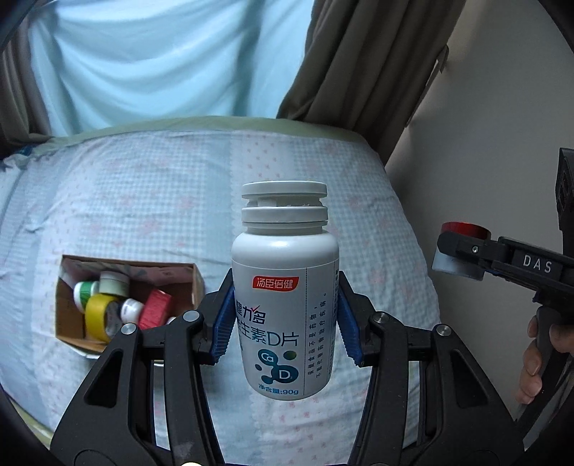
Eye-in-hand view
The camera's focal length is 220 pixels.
From where this photo was taken, how far away is point column 301, row 127, in inches? A rough figure will do. That's 27 in.
Compare point column 250, row 399 with point column 159, row 194: which one is closer to the camera? point column 250, row 399
Depth to point column 263, row 211, please. (Unit: inches) A rough figure will do. About 3 in from the camera.
Along the viewing direction, how far away is point column 444, row 310, in inches? A rough figure will do. Roughly 22 in.
Work out which of point column 229, row 251 and point column 253, row 135 is closer to the camera. Going with point column 229, row 251.
